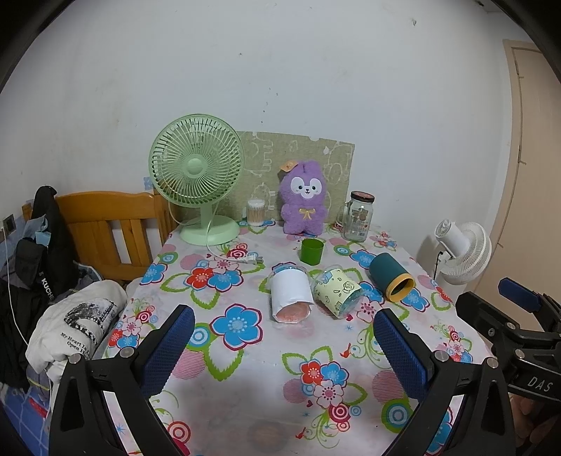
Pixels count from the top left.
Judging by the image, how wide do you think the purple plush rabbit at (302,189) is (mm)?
The width of the purple plush rabbit at (302,189) is 122 mm.
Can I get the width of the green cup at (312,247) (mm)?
Side to side, the width of the green cup at (312,247) is about 49 mm.
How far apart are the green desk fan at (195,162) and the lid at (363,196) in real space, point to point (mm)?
The green desk fan at (195,162) and the lid at (363,196) are 443 mm apart.
